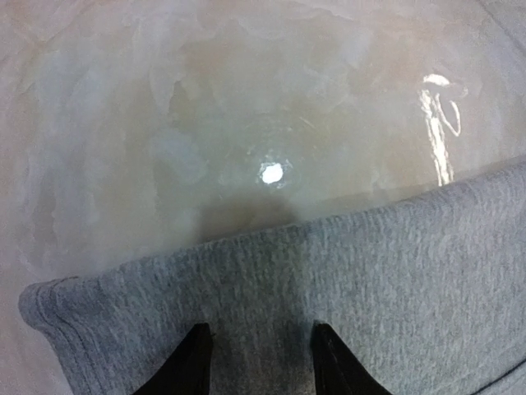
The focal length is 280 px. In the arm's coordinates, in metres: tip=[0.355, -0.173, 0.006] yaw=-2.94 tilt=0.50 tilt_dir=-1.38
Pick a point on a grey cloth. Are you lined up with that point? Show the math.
Grey cloth: pixel (417, 279)
Where the gripper would land: (261, 335)
Gap right in the picture ≈ 0.062 m
Gap up in the picture ≈ 0.019 m
Picture right, in the arm's axes = (cos(yaw), sin(yaw)) = (cos(-2.94), sin(-2.94)) = (-0.980, -0.200)
Picture up, in the arm's axes = (-sin(yaw), cos(yaw)) = (0.200, -0.980)
Move = gap right × picture right + gap up × picture up = 0.062 × (-0.980, -0.200) + 0.019 × (0.200, -0.980) = (-0.057, -0.031) m
New position = tip + move = (0.355, -0.173) + (-0.057, -0.031) = (0.298, -0.204) m
Distance to move = √((-0.057)² + (-0.031)²) = 0.065 m
Lined up (within 0.02 m)? 0.065 ≥ 0.02, so no
